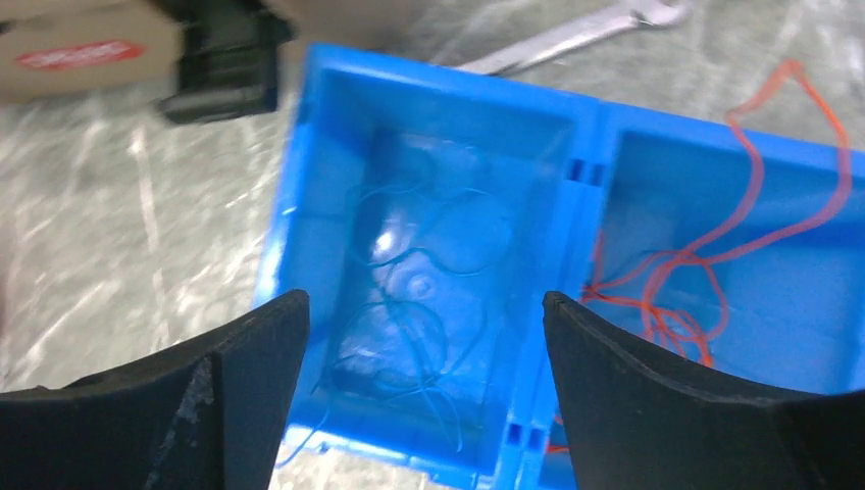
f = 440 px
1. In the displayed image, does the wrench at (500,63) lie down or up relative to the blue plastic bin at (458,173)?
a. up
b. down
a. up
2. If the gripper wants to steer clear of the wrench at (500,63), which way should it move laterally?
a. right
b. left
b. left
3. As seen in the picture, which way should the gripper move horizontally to make room between itself and the blue plastic bin at (458,173)?
a. right
b. left
b. left
4. Will moving the gripper forward by 60 centimetres overshoot the wrench at (500,63) at the fingertips?
a. Yes
b. No
a. Yes
